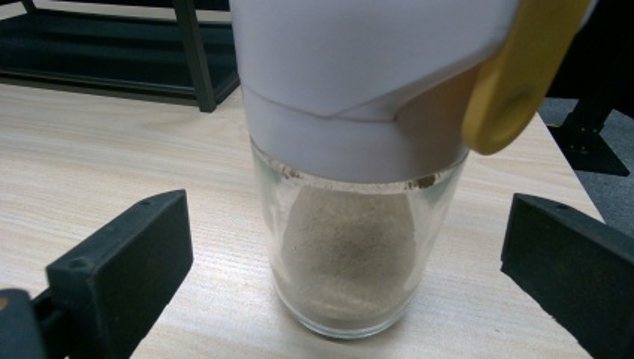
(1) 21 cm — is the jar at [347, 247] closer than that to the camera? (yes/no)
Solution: Yes.
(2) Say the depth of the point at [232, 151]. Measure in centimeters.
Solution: Around 23.7 cm.
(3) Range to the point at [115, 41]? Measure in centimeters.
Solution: Around 40.0 cm.
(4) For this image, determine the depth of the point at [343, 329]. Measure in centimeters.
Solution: Around 12.3 cm.
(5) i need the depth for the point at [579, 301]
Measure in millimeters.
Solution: Around 70 mm.
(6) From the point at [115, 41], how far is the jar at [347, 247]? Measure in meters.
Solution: Around 0.447 m.
